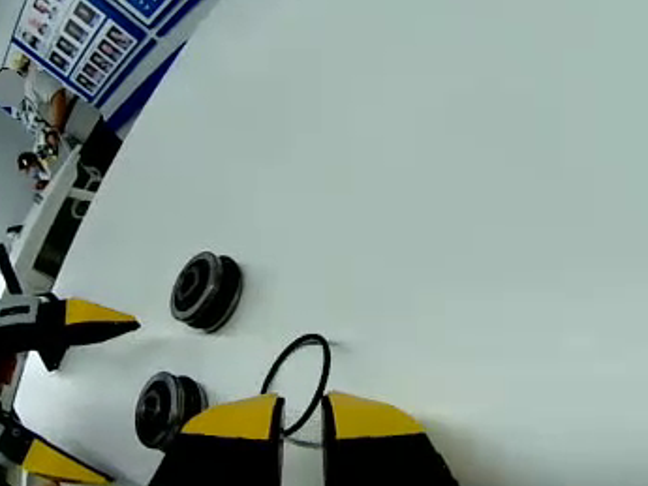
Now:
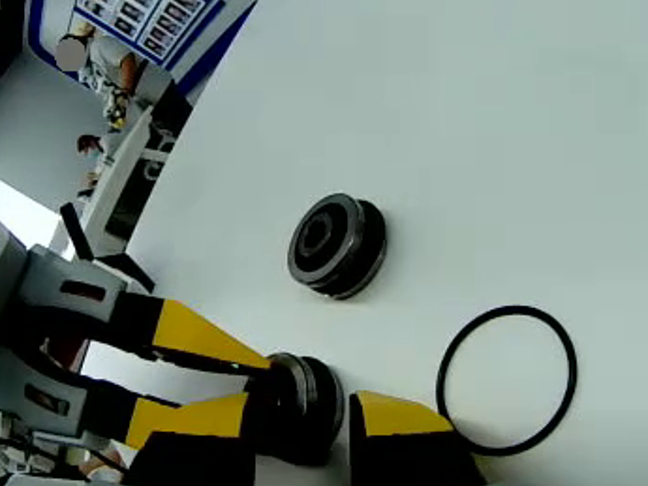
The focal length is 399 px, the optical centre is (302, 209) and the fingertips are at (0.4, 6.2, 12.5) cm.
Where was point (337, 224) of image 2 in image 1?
[202, 275]
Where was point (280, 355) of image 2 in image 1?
[162, 374]
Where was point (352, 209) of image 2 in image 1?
[213, 263]
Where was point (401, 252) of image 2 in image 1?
[256, 294]
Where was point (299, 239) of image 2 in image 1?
[177, 286]
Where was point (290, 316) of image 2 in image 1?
[173, 345]
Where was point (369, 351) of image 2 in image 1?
[225, 371]
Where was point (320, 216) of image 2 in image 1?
[191, 269]
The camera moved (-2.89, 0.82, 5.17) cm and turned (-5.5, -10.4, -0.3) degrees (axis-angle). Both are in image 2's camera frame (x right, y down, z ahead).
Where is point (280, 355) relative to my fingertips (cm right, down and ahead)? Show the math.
Same point in image 1: (162, 374)
Lens distortion: too large to triangulate
Estimated depth ≈ 14.6 cm
Right of the camera ≈ -0.8 cm
Down from the camera ≈ 5.6 cm
Offset = (right, down, depth) − fingertips = (-0.8, 5.6, 14.6) − (0.4, 6.2, 12.5) = (-1.2, -0.6, 2.1) cm
Is that point where the fingertips would close? no
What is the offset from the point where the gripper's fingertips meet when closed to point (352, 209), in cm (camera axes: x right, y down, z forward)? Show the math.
Same point in image 1: (213, 263)
Lens distortion: small
With the camera's turn undone = (213, 263) rotated by (5.5, 10.4, 0.3) degrees = (287, 223)
Shift in x = 287 − 352 = -65 px
Pixels from centre = 287 − 302 = -15 px
Depth = (focal length × move right − pixels from centre × move ahead) / shift = (399 × (-2.89) − (-15) × 5.17) / (-65) = (-1153.11 − (-77.55)) / (-65) = -1075.56 / (-65) = 16.5 cm
Right of the camera = (x − centre x) × depth / focal length = (352 − 302) × 16.5 / 399 = 2.1 cm
Down from the camera = (y − centre y) × depth / focal length = (209 − 209) × 16.5 / 399 = 0.0 cm
Offset = (right, down, depth) − fingertips = (2.1, 0.0, 16.5) − (0.4, 6.2, 12.5) = (1.7, -6.2, 4.0) cm
Is that point where the fingertips would close? no
